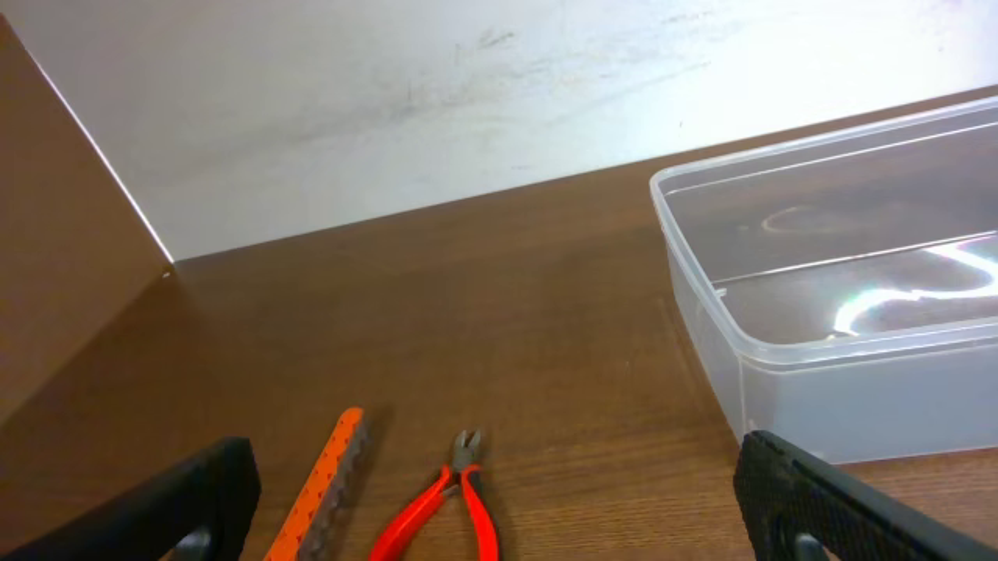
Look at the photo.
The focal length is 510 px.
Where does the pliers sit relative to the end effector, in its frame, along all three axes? 2.3 centimetres to the left, then 16.2 centimetres down, then 15.0 centimetres forward
